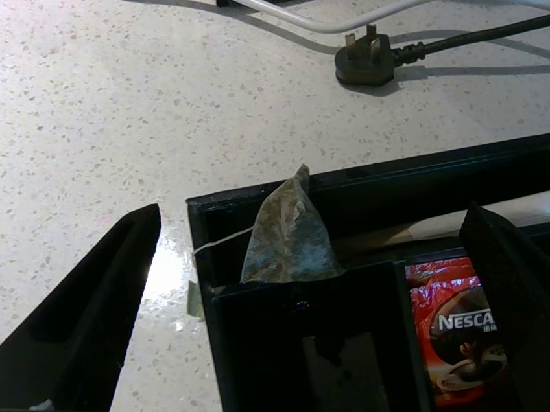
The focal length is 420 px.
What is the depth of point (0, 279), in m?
0.251
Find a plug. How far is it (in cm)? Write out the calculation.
Position in the image: (366, 65)
Edges: (335, 55), (393, 55)
Span in pixels = 393 - 335 = 58 px
Actual span ≈ 3.9 cm
Depth = focal length × actual span / span in pixels = 420 × 3.9 / 58 = 28.2 cm
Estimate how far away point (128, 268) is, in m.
0.097
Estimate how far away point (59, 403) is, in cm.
6.8
